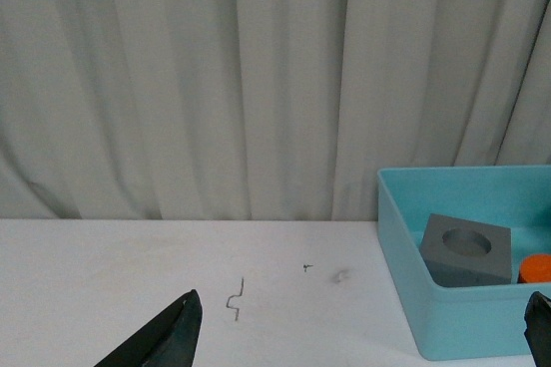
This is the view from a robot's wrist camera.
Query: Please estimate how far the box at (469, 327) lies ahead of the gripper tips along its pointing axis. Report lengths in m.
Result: 0.182 m.
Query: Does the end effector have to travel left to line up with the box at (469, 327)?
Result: No.
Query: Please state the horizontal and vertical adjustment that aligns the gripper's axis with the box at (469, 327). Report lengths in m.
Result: 0.128 m to the right, 0.201 m down.
